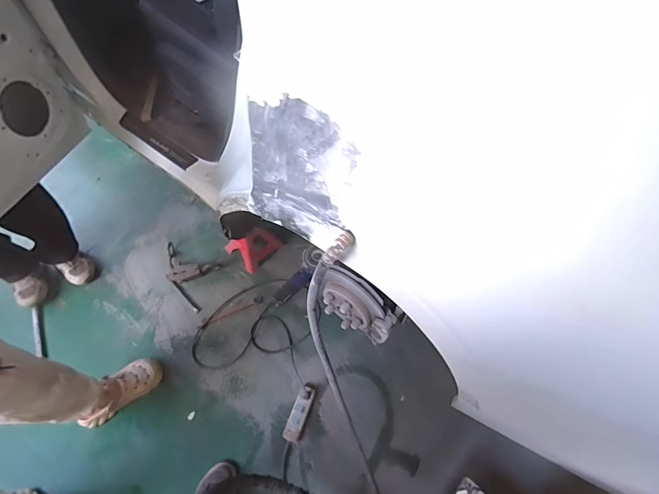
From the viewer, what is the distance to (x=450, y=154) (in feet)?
3.47

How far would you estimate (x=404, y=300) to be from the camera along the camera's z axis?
1.30 m

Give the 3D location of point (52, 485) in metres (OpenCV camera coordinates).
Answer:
(-0.875, 0.755, 1.220)

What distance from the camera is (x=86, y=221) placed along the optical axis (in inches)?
69.66

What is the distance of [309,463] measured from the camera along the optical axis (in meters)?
1.23

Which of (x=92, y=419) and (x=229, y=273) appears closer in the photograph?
(x=92, y=419)

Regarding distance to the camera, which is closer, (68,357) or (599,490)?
(599,490)

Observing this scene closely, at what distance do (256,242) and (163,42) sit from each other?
76.5 cm

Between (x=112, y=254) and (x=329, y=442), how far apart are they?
1177 mm

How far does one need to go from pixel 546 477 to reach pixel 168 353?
1511mm

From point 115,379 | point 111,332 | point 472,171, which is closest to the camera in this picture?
point 472,171

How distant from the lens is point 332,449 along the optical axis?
48.50 inches

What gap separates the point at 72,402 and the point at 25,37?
3.474 feet

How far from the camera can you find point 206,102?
1273 mm

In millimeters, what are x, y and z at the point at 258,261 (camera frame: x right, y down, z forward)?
(-292, 60, 1587)

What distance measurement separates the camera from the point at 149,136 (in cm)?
133.0

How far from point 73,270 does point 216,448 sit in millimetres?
888

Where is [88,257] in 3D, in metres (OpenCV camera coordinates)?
(-0.995, 0.044, 1.589)

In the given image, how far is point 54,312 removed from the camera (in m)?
1.47

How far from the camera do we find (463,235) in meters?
1.10

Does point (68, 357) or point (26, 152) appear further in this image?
point (68, 357)

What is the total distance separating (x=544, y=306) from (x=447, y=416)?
17.96 inches

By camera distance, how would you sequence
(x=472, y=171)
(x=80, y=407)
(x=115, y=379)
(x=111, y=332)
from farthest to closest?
(x=111, y=332) > (x=115, y=379) > (x=80, y=407) > (x=472, y=171)
